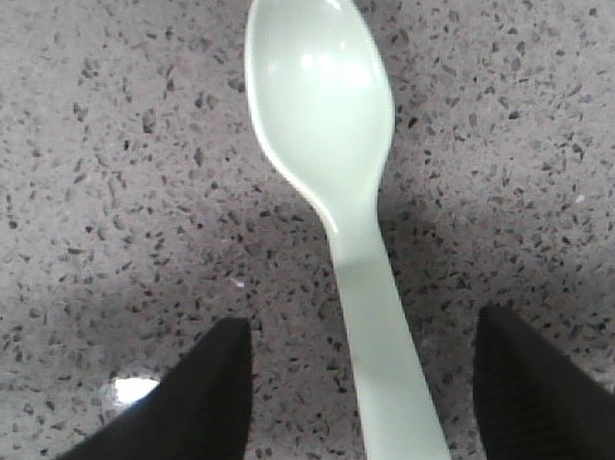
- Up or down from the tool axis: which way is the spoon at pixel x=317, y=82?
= up
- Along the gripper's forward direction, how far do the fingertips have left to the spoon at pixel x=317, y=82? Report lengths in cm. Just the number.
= 4
